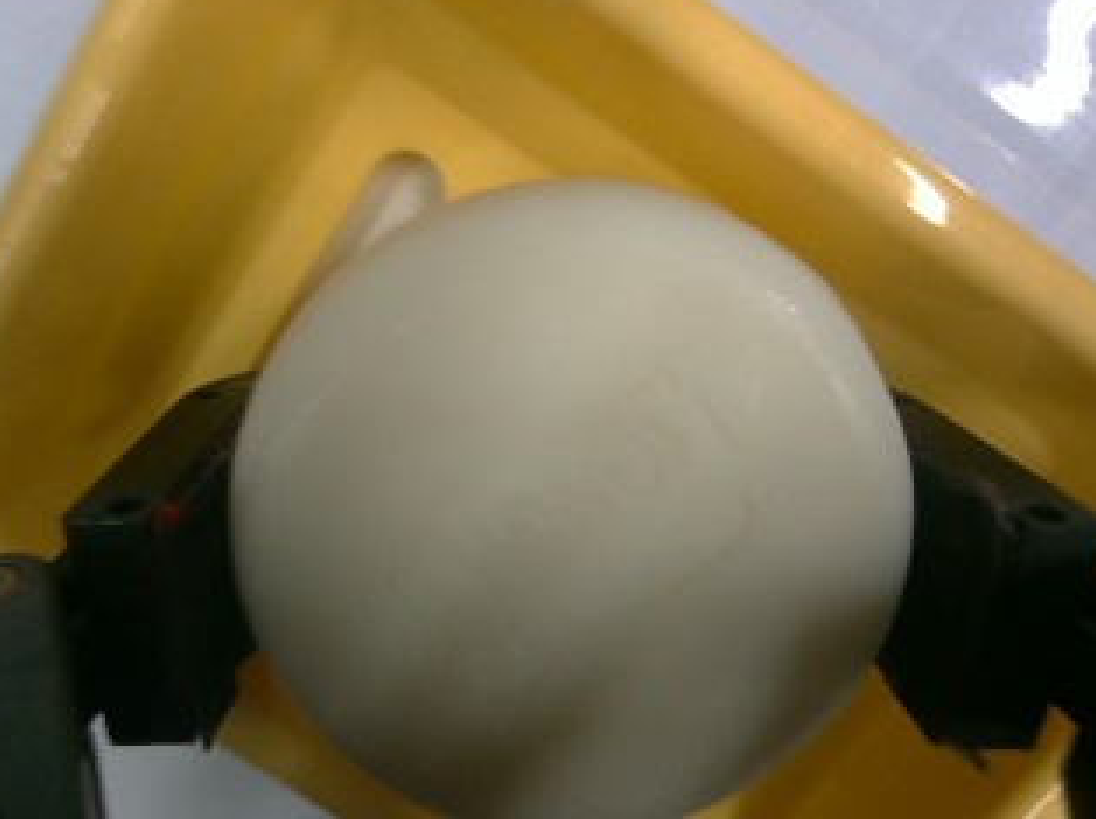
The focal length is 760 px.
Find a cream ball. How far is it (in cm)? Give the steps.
Pixel: (572, 477)
Endpoints: (232, 498), (908, 498)
Size in the image = 908 − 232 = 676 px
True size ≈ 6.5 cm
Distance from the camera = focal length × true size ÷ size in the image = 760 × 6.5 ÷ 676 = 7.3 cm
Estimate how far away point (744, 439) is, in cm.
6.7
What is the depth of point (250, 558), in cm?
7.6
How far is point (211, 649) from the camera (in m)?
0.075
